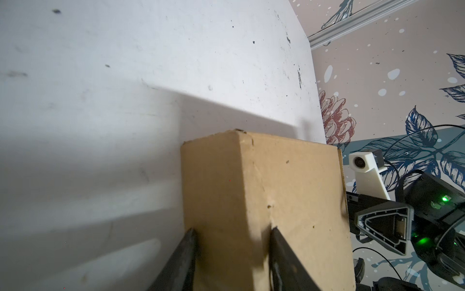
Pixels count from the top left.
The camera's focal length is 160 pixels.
the paper box at (x=289, y=201) left-right relation to gripper: right
TCP to the paper box at (x=289, y=201) along tool axis (inches): 1.1
